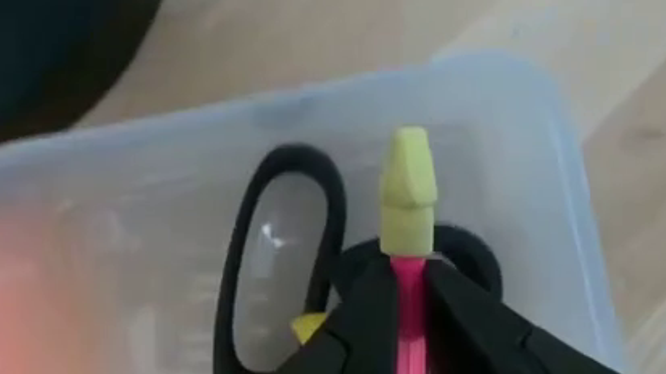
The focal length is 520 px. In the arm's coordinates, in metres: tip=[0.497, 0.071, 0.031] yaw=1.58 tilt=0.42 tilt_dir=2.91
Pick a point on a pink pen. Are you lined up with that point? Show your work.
Pink pen: at (407, 220)
Where the gripper would land: (385, 265)
Error right in the image ≈ -0.003 m
Error up in the image ≈ 0.012 m
Image right, in the arm's axes = (cos(yaw), sin(yaw)) = (cos(1.58), sin(1.58)) = (-0.009, 1.000)
Image up, in the arm's axes = (-sin(yaw), cos(yaw)) = (-1.000, -0.009)
Move = error right × image right + error up × image up = -0.003 × (-0.009, 1.000) + 0.012 × (-1.000, -0.009) = (-0.012, -0.003) m
Target = tip + move = (0.497, 0.071) + (-0.012, -0.003) = (0.485, 0.068) m
Length of the move = √((-0.012)² + (-0.003)²) = 0.012 m
Lined up (within 0.02 m)? 0.012 < 0.02, so yes
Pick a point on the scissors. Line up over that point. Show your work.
Scissors: at (274, 253)
Where the gripper would land: (385, 265)
Error right in the image ≈ -0.029 m
Error up in the image ≈ 0.003 m
Image right, in the arm's axes = (cos(yaw), sin(yaw)) = (cos(1.58), sin(1.58)) = (-0.009, 1.000)
Image up, in the arm's axes = (-sin(yaw), cos(yaw)) = (-1.000, -0.009)
Move = error right × image right + error up × image up = -0.029 × (-0.009, 1.000) + 0.003 × (-1.000, -0.009) = (-0.003, -0.029) m
Target = tip + move = (0.497, 0.071) + (-0.003, -0.029) = (0.494, 0.042) m
Length of the move = √((-0.003)² + (-0.029)²) = 0.029 m
Lined up to begin with (within 0.02 m)? 0.029 ≥ 0.02, so no
